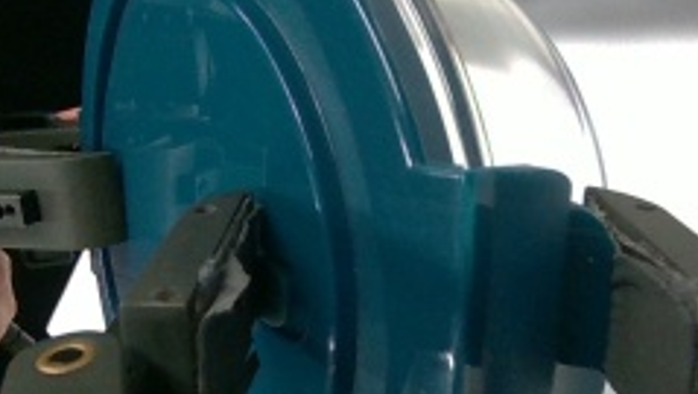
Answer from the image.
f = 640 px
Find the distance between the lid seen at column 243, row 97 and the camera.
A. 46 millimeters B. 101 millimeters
B. 101 millimeters
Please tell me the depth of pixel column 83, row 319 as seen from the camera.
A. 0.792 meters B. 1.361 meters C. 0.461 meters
C. 0.461 meters
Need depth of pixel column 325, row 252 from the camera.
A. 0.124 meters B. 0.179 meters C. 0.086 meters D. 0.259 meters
C. 0.086 meters
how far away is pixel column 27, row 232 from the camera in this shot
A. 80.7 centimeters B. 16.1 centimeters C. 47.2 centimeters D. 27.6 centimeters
B. 16.1 centimeters
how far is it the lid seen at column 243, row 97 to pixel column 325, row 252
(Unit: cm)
3.1 centimeters
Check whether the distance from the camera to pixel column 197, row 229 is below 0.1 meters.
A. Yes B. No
A. Yes
